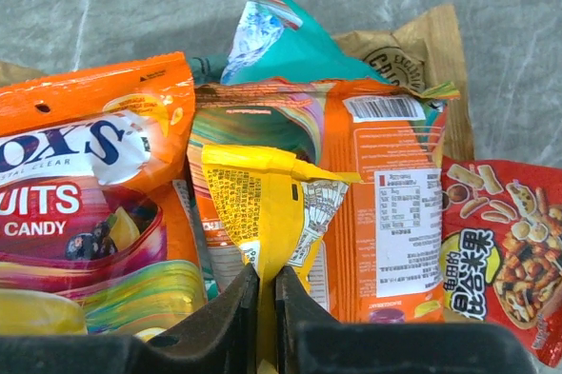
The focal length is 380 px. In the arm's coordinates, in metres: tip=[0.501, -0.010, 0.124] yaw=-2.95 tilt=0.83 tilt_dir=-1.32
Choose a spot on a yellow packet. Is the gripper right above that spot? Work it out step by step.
Yellow packet: at (258, 200)
Where the gripper would land: (291, 240)
Offset right in the image ≈ -0.006 m
Offset up in the image ≈ 0.027 m
Image right, in the arm's axes = (cos(yaw), sin(yaw)) = (cos(-2.95), sin(-2.95)) = (-0.982, -0.190)
Image up, in the arm's axes = (-sin(yaw), cos(yaw)) = (0.190, -0.982)
Move = offset right · image right + offset up · image up = -0.006 · (-0.982, -0.190) + 0.027 · (0.190, -0.982) = (0.011, -0.025) m
Goal = tip + move = (0.501, -0.010) + (0.011, -0.025) = (0.512, -0.035) m
Length of the move = √(0.011² + (-0.025)²) = 0.027 m
Lined up (within 0.02 m)? 0.027 ≥ 0.02, so no
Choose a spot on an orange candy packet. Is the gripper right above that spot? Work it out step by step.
Orange candy packet: at (76, 180)
Where the gripper would land: (291, 240)
Offset right in the image ≈ -0.076 m
Offset up in the image ≈ 0.035 m
Image right, in the arm's axes = (cos(yaw), sin(yaw)) = (cos(-2.95), sin(-2.95)) = (-0.982, -0.190)
Image up, in the arm's axes = (-sin(yaw), cos(yaw)) = (0.190, -0.982)
Move = offset right · image right + offset up · image up = -0.076 · (-0.982, -0.190) + 0.035 · (0.190, -0.982) = (0.081, -0.020) m
Goal = tip + move = (0.501, -0.010) + (0.081, -0.020) = (0.582, -0.030) m
Length of the move = √(0.081² + (-0.020)²) = 0.083 m
Lined up (within 0.02 m)? 0.083 ≥ 0.02, so no
